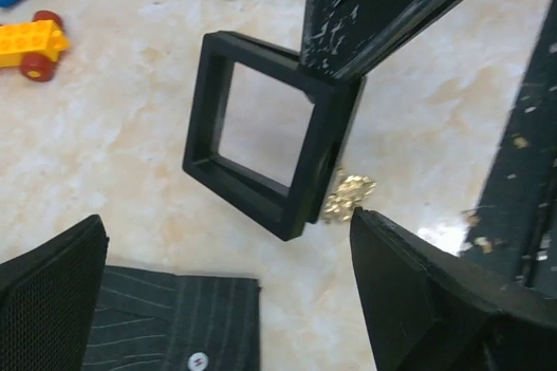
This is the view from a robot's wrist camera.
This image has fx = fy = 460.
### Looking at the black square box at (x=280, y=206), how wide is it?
~0.069 meters

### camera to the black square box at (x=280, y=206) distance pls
~0.196 meters

